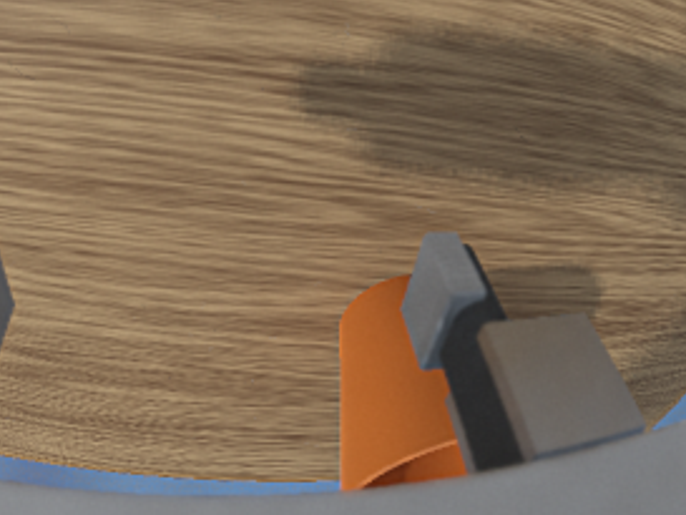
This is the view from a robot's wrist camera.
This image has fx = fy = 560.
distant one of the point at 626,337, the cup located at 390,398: the point at 626,337
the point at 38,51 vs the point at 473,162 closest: the point at 38,51
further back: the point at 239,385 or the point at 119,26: the point at 239,385
